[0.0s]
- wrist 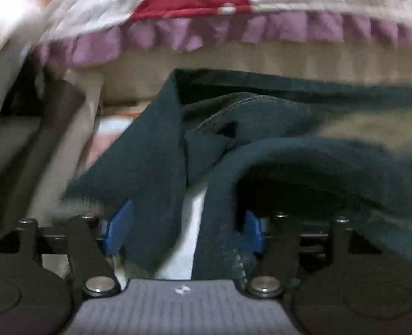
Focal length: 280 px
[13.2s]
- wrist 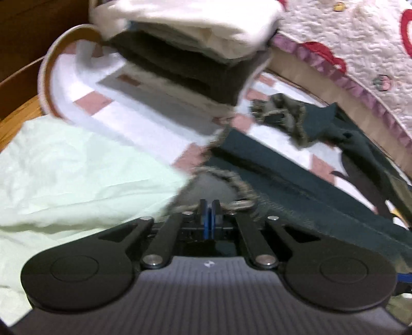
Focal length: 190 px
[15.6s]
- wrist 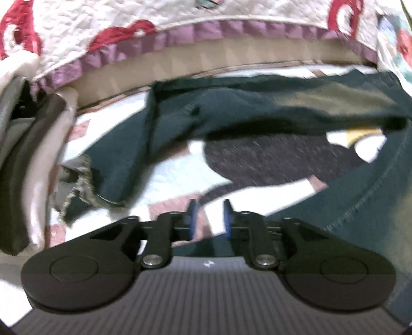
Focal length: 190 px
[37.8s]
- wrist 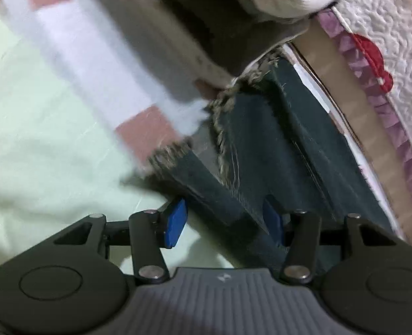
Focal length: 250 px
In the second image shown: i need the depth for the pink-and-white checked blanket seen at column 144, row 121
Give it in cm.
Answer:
roughly 28.9 centimeters
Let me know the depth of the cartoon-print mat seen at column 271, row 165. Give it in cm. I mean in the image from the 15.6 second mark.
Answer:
roughly 23.3 centimeters
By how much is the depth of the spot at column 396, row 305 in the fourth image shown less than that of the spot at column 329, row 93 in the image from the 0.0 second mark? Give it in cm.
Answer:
32.4 centimeters
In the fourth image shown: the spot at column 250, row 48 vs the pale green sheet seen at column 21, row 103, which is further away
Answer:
the spot at column 250, row 48
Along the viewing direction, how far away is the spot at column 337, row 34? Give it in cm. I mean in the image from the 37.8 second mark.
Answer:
roughly 45.5 centimeters
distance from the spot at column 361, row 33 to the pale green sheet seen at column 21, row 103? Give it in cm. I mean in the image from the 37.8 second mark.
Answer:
roughly 61.1 centimeters
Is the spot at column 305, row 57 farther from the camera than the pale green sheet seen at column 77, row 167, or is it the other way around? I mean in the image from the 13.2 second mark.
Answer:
the spot at column 305, row 57
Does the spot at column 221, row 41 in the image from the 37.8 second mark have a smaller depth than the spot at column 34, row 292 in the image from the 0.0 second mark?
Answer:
no
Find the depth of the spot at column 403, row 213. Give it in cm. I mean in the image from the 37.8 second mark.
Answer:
roughly 57.5 centimeters
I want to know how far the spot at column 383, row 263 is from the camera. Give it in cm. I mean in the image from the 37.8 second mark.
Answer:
roughly 5.5 centimeters
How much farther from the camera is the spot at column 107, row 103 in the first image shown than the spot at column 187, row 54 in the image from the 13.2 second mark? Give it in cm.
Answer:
18.7 centimeters
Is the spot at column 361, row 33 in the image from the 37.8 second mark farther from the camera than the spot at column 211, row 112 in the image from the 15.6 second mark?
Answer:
yes
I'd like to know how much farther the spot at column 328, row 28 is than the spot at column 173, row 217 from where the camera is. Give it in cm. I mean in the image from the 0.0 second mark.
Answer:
roughly 10.6 centimeters
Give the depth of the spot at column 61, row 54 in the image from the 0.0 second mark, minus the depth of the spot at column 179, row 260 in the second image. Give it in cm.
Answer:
26.5 centimeters
